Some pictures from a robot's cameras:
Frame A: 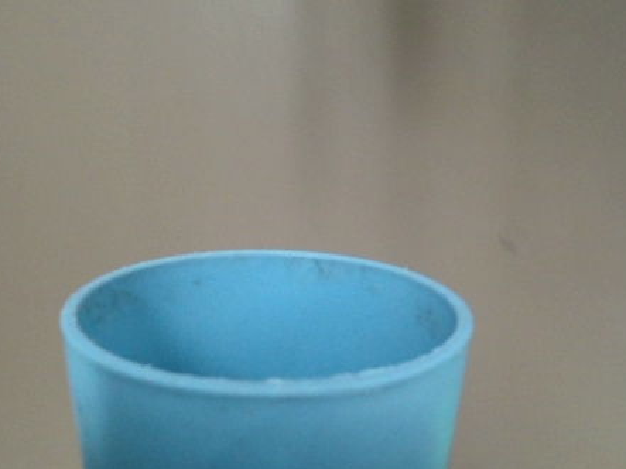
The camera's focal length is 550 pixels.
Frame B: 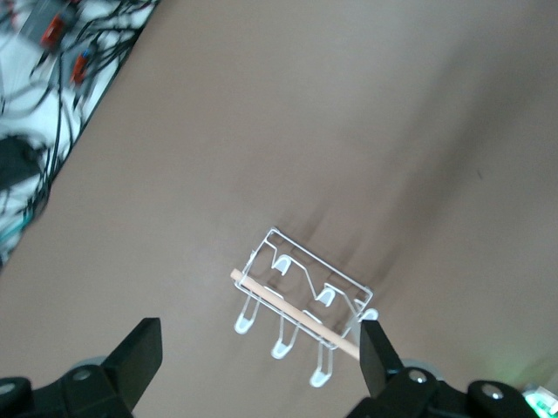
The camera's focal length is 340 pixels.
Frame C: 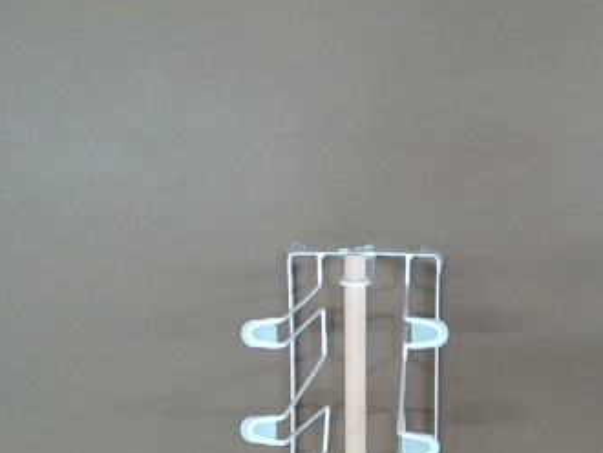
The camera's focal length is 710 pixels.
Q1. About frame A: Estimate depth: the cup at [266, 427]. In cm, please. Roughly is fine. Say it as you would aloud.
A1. Seven centimetres

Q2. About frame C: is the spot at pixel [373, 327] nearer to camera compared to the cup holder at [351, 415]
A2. No

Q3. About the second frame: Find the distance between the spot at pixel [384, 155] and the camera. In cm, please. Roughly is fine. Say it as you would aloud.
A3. Sixty-three centimetres

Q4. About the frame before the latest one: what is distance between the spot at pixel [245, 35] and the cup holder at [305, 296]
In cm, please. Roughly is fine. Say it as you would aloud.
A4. Fifty centimetres

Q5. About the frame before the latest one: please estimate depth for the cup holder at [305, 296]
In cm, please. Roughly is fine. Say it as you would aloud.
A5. Sixty-five centimetres

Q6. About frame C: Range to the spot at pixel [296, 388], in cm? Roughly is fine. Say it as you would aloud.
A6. Sixty-four centimetres

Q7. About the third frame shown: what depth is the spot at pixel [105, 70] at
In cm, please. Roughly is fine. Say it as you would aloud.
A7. Sixty-five centimetres

